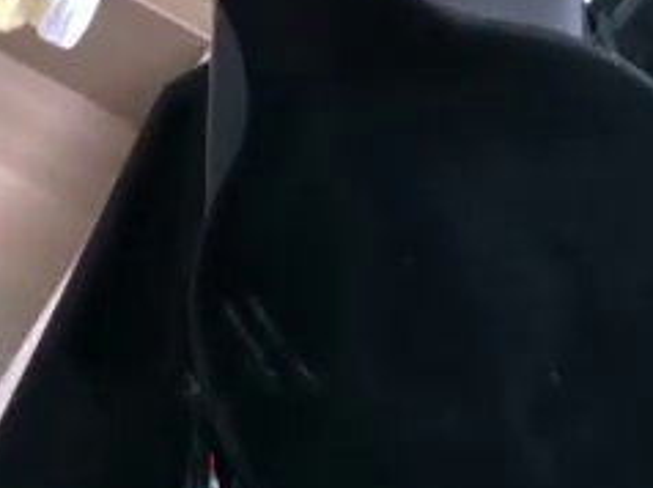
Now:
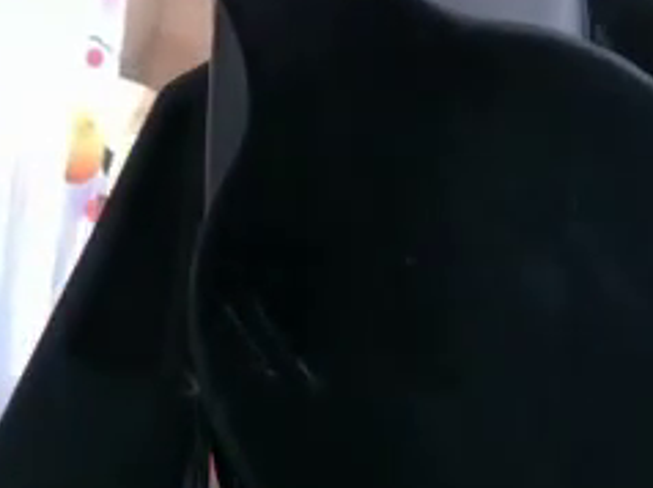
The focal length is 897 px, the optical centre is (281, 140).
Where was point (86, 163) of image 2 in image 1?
out of view
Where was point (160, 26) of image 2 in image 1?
out of view
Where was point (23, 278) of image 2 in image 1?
out of view
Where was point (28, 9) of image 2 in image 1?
out of view
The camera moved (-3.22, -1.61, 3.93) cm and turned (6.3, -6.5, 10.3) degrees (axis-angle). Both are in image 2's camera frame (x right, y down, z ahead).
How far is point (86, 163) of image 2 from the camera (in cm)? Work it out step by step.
Match in image 1: out of view, so can't triangulate
Estimated depth ≈ 45.1 cm
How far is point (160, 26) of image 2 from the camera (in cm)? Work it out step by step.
Match in image 1: out of view, so can't triangulate
Estimated depth ≈ 94.8 cm
